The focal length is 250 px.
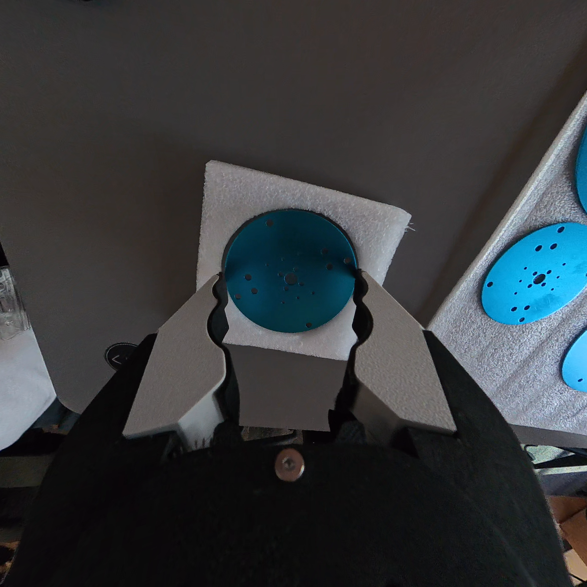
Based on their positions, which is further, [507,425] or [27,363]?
[27,363]

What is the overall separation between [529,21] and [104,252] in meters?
0.25

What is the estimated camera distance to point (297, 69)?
118 millimetres

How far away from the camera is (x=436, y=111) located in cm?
12.9

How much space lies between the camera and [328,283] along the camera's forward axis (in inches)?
6.05

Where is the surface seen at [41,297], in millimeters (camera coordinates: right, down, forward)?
(-171, 2, 167)

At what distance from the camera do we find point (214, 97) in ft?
0.40

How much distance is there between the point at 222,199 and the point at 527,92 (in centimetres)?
16.9

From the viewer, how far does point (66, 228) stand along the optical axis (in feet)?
0.48

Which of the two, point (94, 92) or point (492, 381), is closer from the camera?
point (94, 92)

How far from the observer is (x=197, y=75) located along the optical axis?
117 mm

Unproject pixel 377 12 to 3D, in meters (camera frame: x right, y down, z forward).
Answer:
(0.037, -0.126, 0.110)

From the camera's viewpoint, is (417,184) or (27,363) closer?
(417,184)

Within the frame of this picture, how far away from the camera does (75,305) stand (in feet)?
0.56

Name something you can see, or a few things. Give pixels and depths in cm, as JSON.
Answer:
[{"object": "small disc", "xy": [289, 270], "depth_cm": 14.9}, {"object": "foam square", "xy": [286, 193], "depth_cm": 13.6}, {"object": "table", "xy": [286, 79], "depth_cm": 11.9}]

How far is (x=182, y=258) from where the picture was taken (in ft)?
0.53

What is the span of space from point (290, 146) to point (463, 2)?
95 mm

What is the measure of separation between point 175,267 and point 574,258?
273mm
